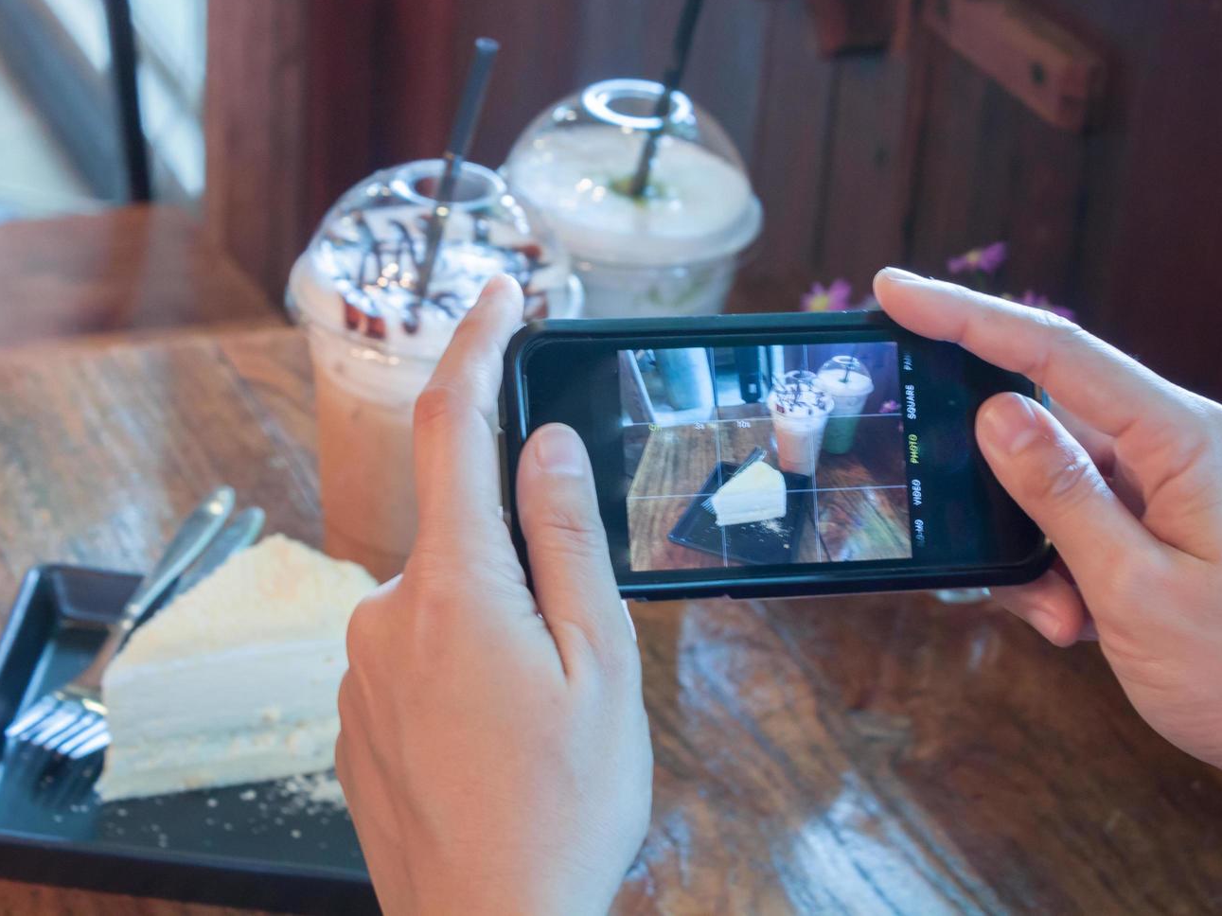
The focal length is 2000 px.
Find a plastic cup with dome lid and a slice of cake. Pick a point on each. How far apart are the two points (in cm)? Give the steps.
Plastic cup with dome lid: at (649, 223), depth ≈ 74.4 cm
Slice of cake: at (234, 676), depth ≈ 60.9 cm
Difference in the image plane ≈ 19.9 cm
Depth difference = 74.4 - 60.9 = 13.5 cm
Distance = √(difference in the image plane² + depth difference²) = √(19.9² + 13.5²) = 24.0 cm
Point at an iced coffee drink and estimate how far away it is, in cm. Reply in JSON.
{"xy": [403, 332], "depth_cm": 62.8}
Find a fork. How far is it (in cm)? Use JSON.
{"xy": [81, 695], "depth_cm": 61.3}
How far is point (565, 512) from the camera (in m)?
0.496
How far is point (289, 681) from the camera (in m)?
0.612
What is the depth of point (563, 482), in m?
0.500
